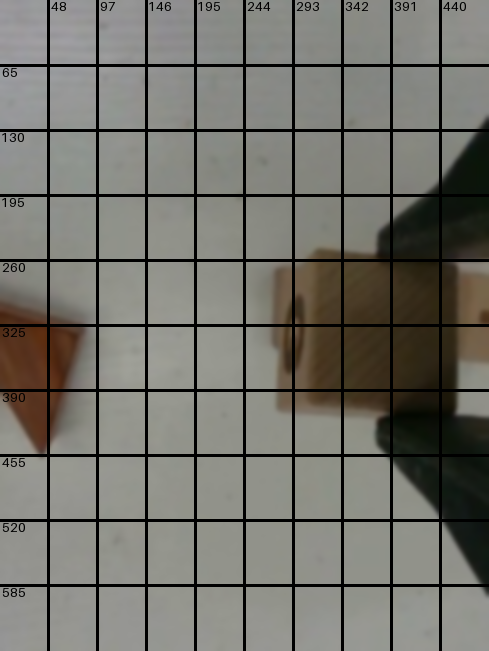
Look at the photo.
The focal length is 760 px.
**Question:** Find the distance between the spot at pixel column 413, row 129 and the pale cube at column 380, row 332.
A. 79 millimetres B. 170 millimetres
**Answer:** B.

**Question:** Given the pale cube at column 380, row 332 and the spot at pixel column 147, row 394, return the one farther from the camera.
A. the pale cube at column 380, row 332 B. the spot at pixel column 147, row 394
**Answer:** B.

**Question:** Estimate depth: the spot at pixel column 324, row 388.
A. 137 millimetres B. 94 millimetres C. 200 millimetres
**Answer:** A.

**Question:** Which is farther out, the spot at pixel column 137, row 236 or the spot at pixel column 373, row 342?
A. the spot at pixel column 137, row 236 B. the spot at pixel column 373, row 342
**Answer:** A.

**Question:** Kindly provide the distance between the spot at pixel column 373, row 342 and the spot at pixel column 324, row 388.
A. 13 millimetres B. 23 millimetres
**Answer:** A.

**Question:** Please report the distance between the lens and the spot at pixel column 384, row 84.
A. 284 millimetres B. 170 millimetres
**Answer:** A.

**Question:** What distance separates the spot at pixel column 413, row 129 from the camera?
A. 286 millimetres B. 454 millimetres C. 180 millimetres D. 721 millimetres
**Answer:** A.

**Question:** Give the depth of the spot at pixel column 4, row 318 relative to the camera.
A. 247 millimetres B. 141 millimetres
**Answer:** A.

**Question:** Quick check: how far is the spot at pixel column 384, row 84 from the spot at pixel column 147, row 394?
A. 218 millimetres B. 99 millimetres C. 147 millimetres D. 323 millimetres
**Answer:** C.

